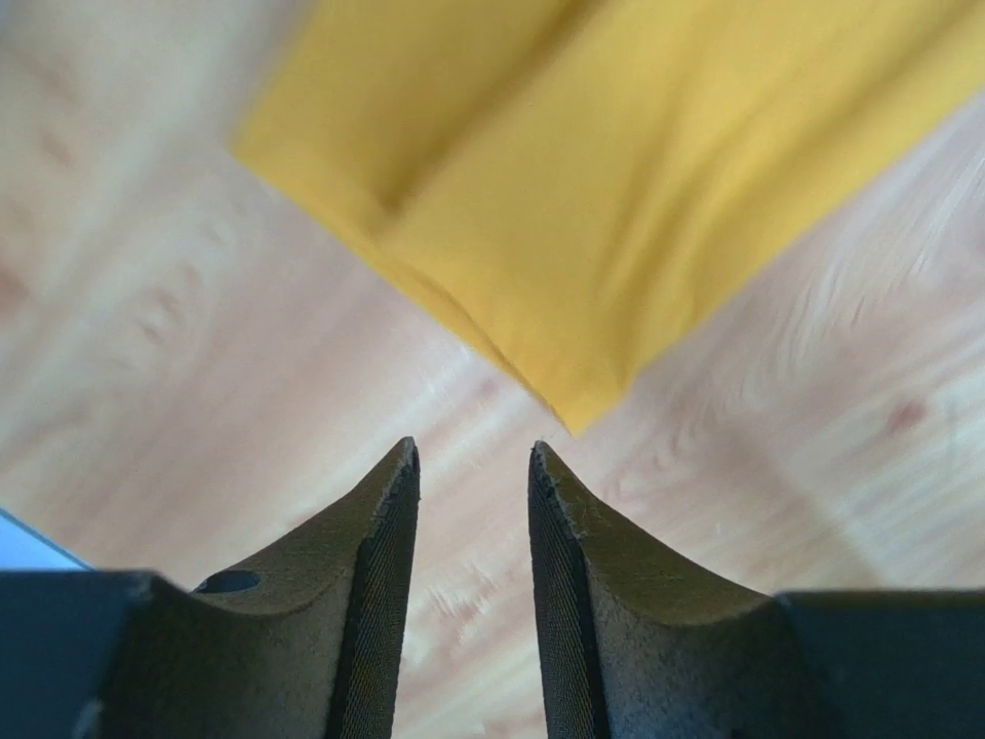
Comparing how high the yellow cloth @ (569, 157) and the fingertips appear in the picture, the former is higher.
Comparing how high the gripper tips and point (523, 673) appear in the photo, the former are higher.
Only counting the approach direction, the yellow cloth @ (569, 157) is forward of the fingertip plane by 5 inches.
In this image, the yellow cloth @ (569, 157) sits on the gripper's right.
